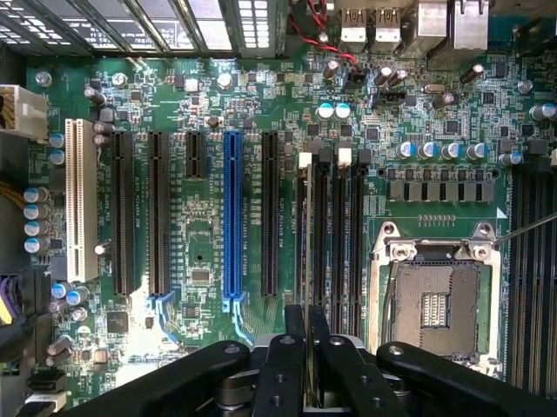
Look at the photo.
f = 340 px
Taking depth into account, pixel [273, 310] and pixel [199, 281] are 4.6 centimetres apart.
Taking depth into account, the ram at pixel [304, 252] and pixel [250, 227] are 3.4 centimetres apart.
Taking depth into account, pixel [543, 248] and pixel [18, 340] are 26.9 centimetres apart.
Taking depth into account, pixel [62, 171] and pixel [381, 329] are 19.9 centimetres apart.
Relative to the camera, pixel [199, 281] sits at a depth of 19.5 centimetres.
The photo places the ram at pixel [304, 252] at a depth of 19.4 centimetres.
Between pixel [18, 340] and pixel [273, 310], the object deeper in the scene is pixel [273, 310].
